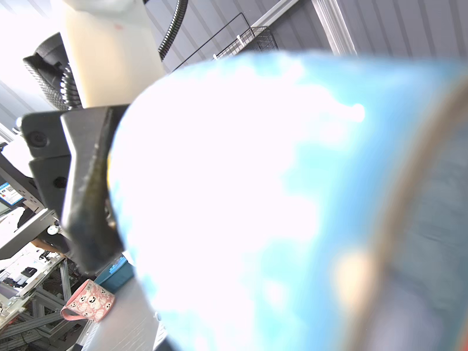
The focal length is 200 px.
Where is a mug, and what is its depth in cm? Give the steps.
Position in the image: (90, 302)
Endpoints: (72, 294), (103, 317)
Span in the image = sqrt((103 - 72)^2 + (317 - 294)^2) = 39 px
Real span: about 12.3 cm
Distance = focal length * real span / span in the image = 200 * 12.3 / 39 = 63.1 cm
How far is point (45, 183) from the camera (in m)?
0.10
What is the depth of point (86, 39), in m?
0.10
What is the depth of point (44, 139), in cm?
10.1
